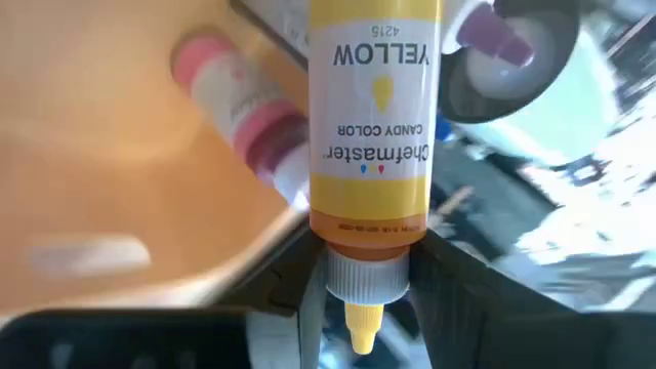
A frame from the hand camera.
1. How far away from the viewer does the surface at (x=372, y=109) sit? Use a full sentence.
Seen from the camera, the surface at (x=372, y=109) lies at a depth of 79 mm.
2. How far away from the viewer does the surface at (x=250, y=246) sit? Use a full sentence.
Seen from the camera, the surface at (x=250, y=246) lies at a depth of 177 mm.
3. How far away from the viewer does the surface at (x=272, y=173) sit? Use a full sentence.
Seen from the camera, the surface at (x=272, y=173) lies at a depth of 128 mm.
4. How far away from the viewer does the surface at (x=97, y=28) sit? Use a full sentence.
Seen from the camera, the surface at (x=97, y=28) lies at a depth of 132 mm.
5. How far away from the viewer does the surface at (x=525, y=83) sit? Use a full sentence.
Seen from the camera, the surface at (x=525, y=83) lies at a depth of 218 mm.
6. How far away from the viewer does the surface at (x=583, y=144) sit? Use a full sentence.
Seen from the camera, the surface at (x=583, y=144) lies at a depth of 272 mm.
